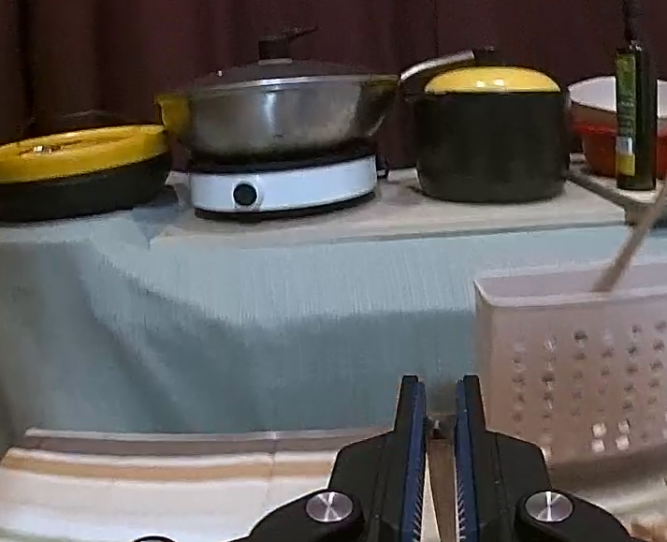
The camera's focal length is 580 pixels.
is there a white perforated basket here yep
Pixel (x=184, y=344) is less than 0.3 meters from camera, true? nope
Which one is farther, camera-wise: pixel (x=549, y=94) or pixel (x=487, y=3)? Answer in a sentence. I'd go with pixel (x=487, y=3).
